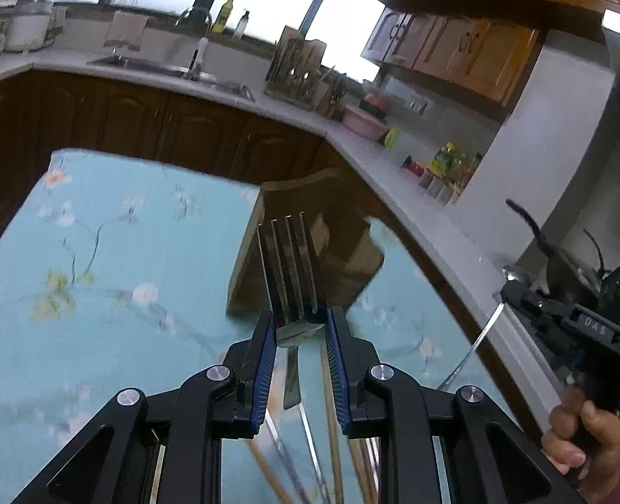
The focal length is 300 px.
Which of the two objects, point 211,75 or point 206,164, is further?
point 211,75

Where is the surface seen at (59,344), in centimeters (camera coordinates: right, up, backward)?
(-23.9, -9.2, -20.3)

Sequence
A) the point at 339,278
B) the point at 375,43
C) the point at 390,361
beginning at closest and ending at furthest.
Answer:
the point at 339,278 < the point at 390,361 < the point at 375,43

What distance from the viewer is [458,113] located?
1286mm

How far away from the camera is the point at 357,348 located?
0.10m

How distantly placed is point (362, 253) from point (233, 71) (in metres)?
1.58

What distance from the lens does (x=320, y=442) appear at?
262mm

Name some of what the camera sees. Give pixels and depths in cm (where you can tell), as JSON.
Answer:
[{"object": "wooden holder", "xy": [352, 252], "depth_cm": 36.3}, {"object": "table", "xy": [84, 311], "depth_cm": 24.7}, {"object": "window counter", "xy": [157, 70]}]

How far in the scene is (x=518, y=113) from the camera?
0.77 m

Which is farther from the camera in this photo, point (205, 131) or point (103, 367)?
point (205, 131)

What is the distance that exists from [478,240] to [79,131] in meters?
1.63

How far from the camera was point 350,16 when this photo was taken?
5.020ft

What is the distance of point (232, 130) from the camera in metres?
1.18

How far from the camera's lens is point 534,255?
2.483ft

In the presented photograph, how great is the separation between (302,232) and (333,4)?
2081 mm

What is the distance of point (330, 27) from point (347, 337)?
6.838ft

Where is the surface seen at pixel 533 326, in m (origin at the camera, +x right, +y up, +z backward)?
(0.197, -0.067, -0.204)

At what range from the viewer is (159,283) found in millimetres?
329
